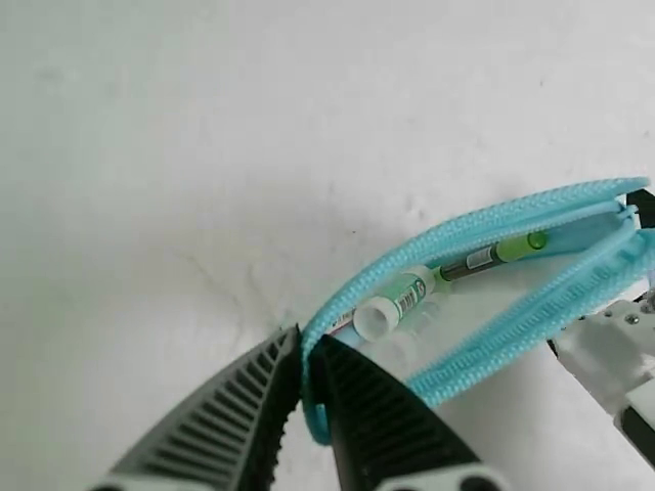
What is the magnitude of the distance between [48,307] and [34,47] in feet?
0.71

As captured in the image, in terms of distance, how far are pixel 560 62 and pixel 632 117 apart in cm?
6.5

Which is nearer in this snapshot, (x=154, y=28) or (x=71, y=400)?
(x=71, y=400)

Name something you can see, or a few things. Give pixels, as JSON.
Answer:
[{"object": "blue zipper", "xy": [532, 318]}, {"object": "white-capped marker", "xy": [394, 305]}, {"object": "green-tipped pen", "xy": [498, 253]}]

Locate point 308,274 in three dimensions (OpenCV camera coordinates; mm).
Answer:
(-13, 19, 320)

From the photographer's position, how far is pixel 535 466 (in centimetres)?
28.3

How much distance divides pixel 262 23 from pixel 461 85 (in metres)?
0.16

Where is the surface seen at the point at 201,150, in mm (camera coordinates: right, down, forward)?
(-94, -72, 347)

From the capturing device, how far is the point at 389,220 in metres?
0.33

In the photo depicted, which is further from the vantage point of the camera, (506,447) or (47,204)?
(47,204)

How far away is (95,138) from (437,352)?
29.6 centimetres

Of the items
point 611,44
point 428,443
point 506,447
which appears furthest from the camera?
point 611,44

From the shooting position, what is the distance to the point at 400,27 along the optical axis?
0.36m

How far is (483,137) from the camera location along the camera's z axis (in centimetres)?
33.5

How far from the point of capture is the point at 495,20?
0.36m

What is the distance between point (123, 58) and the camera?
1.215 feet

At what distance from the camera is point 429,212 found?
32.5 cm

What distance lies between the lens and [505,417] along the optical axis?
0.29 meters
